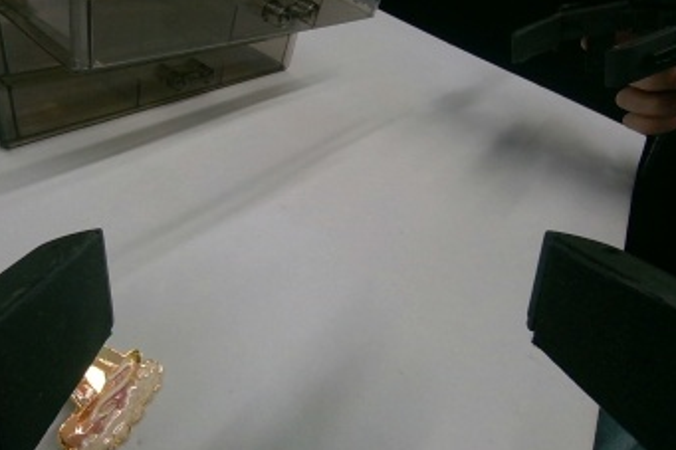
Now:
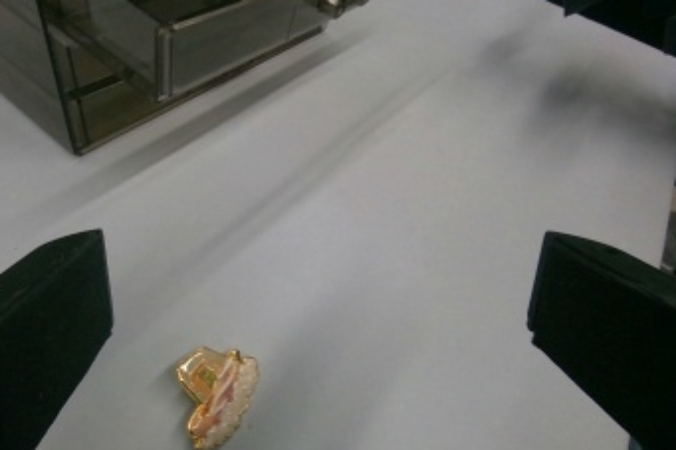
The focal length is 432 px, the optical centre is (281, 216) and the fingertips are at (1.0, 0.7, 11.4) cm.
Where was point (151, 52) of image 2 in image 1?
[66, 13]
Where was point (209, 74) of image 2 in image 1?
[138, 57]
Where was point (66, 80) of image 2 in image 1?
out of view
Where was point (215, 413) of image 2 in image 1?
[97, 419]
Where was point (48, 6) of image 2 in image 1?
out of view
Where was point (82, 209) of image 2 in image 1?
out of view
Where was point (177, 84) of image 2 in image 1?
[98, 56]
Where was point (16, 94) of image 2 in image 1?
out of view
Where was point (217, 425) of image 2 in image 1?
[97, 434]
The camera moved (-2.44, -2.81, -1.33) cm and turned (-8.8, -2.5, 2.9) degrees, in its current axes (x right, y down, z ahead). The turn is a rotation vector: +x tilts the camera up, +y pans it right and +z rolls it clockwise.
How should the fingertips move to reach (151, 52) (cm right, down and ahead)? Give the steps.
Match in image 1: (66, 13)
Lens distortion: small
Corrected for the turn = (66, 13) rotated by (8.8, 2.5, -2.9) degrees = (59, -57)
Parallax in y = -57 - 52 = -109 px
Pixels from centre = -57 - 216 = -273 px
Depth = (focal length × move down - pixels from centre × move ahead) / parallax = (432 × (-2.81) - (-273) × (-1.33)) / (-109) = (-1213.92 - 363.09) / (-109) = -1577.01 / (-109) = 14.5 cm
Right of the camera = (x - centre x) × depth / focal length = (151 - 281) × 14.5 / 432 = -4.4 cm
Down from the camera = (y - centre y) × depth / focal length = (52 - 216) × 14.5 / 432 = -5.5 cm
Offset = (right, down, depth) - fingertips = (-4.4, -5.5, 14.5) - (1.0, 0.7, 11.4) = (-5.4, -6.2, 3.1) cm
Would closing now pinch that exact spot? no
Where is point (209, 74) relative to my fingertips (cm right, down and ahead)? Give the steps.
Match in image 1: (138, 57)
Lens distortion: small
Corrected for the turn = (138, 57) rotated by (8.8, 2.5, -2.9) degrees = (139, -13)
Parallax in y = -13 - 74 = -87 px
Pixels from centre = -13 - 216 = -229 px
Depth = (focal length × move down - pixels from centre × move ahead) / parallax = (432 × (-2.81) - (-229) × (-1.33)) / (-87) = (-1213.92 - 304.57) / (-87) = -1518.49 / (-87) = 17.5 cm
Right of the camera = (x - centre x) × depth / focal length = (209 - 281) × 17.5 / 432 = -2.9 cm
Down from the camera = (y - centre y) × depth / focal length = (74 - 216) × 17.5 / 432 = -5.8 cm
Offset = (right, down, depth) - fingertips = (-2.9, -5.8, 17.5) - (1.0, 0.7, 11.4) = (-3.9, -6.5, 6.1) cm
Would closing now pinch that exact spot? no
